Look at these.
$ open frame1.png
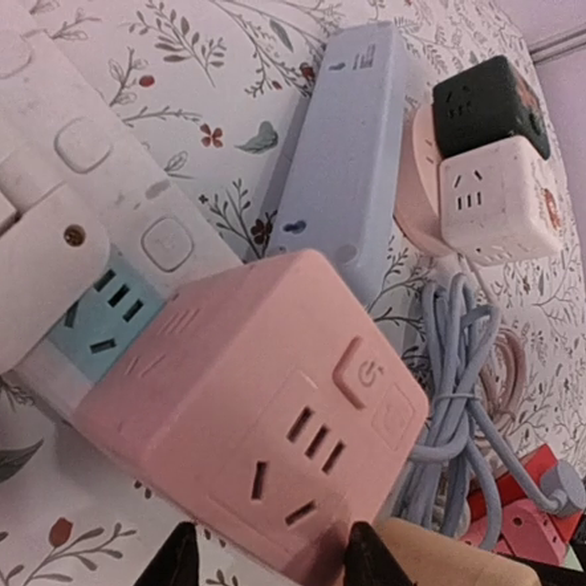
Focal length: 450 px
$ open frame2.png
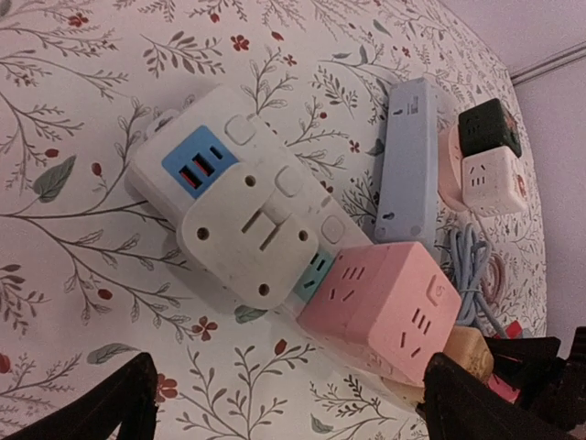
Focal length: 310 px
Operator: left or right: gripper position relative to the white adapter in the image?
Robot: left
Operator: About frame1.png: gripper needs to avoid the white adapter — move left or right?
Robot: left
